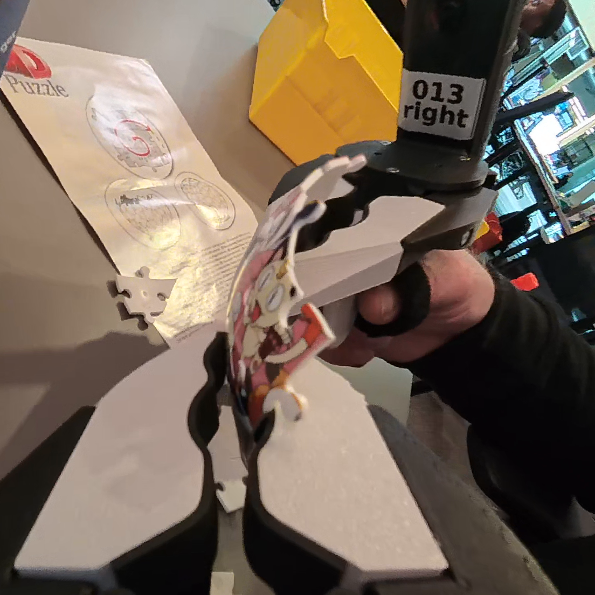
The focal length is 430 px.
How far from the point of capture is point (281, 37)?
18.97 inches

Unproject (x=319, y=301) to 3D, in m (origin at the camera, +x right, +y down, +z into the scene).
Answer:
(0.007, 0.003, 0.158)

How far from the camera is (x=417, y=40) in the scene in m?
0.226

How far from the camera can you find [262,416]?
93 mm

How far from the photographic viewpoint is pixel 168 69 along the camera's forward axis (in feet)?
1.249

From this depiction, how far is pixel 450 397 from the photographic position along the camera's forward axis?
13.09 inches

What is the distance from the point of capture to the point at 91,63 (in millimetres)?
304

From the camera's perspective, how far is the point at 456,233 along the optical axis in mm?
188

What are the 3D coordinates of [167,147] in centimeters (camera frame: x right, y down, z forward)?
(-9.6, -10.4, 32.5)

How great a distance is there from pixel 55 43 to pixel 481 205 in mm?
273

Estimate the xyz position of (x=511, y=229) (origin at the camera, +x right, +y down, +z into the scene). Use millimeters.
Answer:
(1989, -572, 4685)

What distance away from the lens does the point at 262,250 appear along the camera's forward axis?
0.107 meters

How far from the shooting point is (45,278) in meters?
0.194
